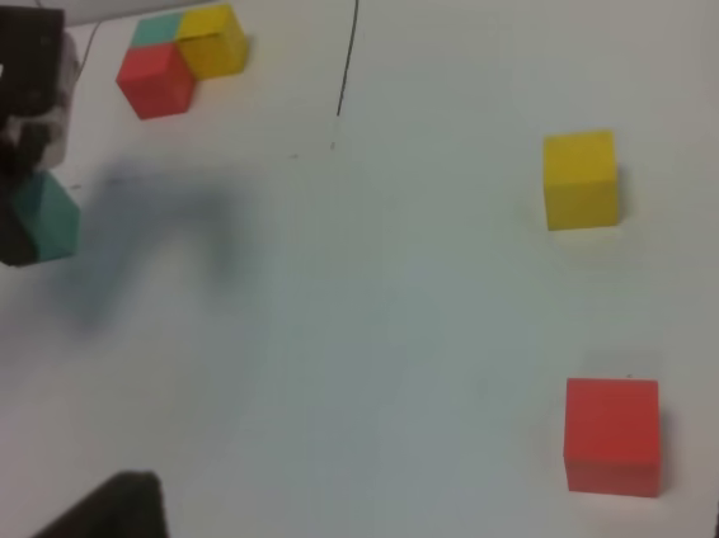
Is the red block on the left or right of the gripper as seen in the photo? Return JSON. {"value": "right"}
Forward gap along the gripper's axis between gripper tips and the red block? Give it in centimeters. Return JSON. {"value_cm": 16.7}
